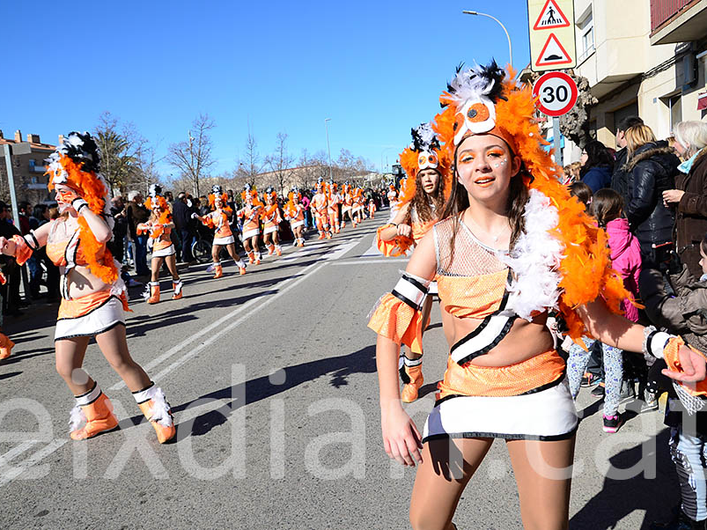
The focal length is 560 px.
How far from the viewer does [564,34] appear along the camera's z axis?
26.9 feet

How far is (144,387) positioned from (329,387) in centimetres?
166

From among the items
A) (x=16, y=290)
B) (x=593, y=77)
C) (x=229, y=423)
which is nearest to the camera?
(x=229, y=423)

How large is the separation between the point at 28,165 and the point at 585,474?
82.9m

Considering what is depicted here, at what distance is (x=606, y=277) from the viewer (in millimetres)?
2088

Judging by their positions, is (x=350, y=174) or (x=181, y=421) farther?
(x=350, y=174)

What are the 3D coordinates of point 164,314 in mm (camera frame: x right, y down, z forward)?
(-3245, 852, 9608)

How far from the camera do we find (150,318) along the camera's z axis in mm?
9340

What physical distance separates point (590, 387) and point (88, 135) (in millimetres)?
4880

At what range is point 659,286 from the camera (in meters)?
2.59

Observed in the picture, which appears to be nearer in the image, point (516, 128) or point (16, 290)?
point (516, 128)

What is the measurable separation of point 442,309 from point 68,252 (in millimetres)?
3298

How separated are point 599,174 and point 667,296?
4.14 metres

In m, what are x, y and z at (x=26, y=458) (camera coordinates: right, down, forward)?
(-2.37, 1.40, 4.05)

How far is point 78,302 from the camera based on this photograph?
4.24 metres

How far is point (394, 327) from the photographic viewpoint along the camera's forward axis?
2.09 meters

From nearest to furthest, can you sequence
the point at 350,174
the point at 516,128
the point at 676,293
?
the point at 516,128 → the point at 676,293 → the point at 350,174

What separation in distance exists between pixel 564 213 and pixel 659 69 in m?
15.8

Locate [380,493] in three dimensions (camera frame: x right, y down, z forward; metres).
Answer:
(0.16, 1.35, 3.33)

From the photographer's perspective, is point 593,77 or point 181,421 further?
point 593,77

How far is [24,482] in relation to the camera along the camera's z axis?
3.70 metres

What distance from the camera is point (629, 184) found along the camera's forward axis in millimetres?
5748

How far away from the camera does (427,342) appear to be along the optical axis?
6717 mm
